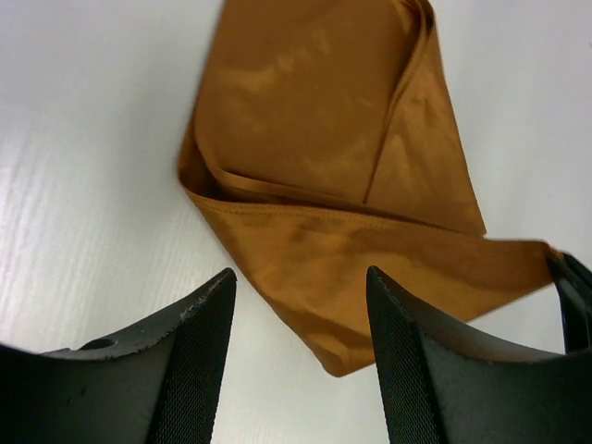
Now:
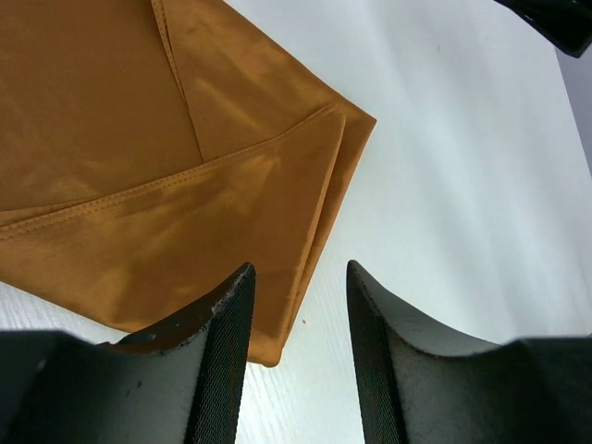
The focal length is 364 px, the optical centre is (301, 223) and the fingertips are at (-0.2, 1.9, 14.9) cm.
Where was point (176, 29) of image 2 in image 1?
[408, 95]
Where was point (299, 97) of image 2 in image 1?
[450, 186]
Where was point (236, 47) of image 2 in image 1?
[433, 129]
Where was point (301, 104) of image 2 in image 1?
[448, 192]
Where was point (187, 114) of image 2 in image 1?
[376, 157]
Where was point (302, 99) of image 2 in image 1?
[451, 189]
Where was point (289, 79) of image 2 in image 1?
[451, 170]
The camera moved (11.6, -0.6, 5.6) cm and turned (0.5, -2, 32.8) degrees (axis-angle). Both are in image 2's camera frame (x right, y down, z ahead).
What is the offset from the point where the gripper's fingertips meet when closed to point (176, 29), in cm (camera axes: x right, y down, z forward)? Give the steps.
Same point in image 1: (408, 95)
Lens distortion: small
Corrected for the turn = (408, 95) rotated by (-0.5, 2, -32.8) degrees = (335, 56)
Parallax in x = 335 - 176 = 159 px
Pixels from centre = 335 - 301 = 34 px
Depth = (focal length * move right - pixels from centre * move ahead) / parallax = (364 * 11.6 - 34 * 5.6) / 159 = (4222.4 - 190.4) / 159 = 4032 / 159 = 25.4 cm
Right of the camera: about -8.8 cm
Down from the camera: about -13.8 cm
Offset = (right, down, depth) - fingertips = (-8.8, -13.8, 25.4) - (-0.2, 1.9, 14.9) = (-8.6, -15.7, 10.5) cm
Between the fingers? no
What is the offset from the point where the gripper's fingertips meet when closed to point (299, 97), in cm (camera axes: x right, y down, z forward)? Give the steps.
Same point in image 1: (450, 186)
Lens distortion: small
Corrected for the turn = (450, 186) rotated by (-0.5, 2, -32.8) degrees = (420, 109)
Parallax in x = 420 - 299 = 121 px
Pixels from centre = 420 - 301 = 119 px
Depth = (focal length * move right - pixels from centre * move ahead) / parallax = (364 * 11.6 - 119 * 5.6) / 121 = (4222.4 - 666.4) / 121 = 3556 / 121 = 29.4 cm
Right of the camera = (x - centre x) * depth / focal length = (299 - 301) * 29.4 / 364 = -0.2 cm
Down from the camera = (y - centre y) * depth / focal length = (97 - 223) * 29.4 / 364 = -10.2 cm
Offset = (right, down, depth) - fingertips = (-0.2, -10.2, 29.4) - (-0.2, 1.9, 14.9) = (0.0, -12.1, 14.5) cm
Between the fingers? no
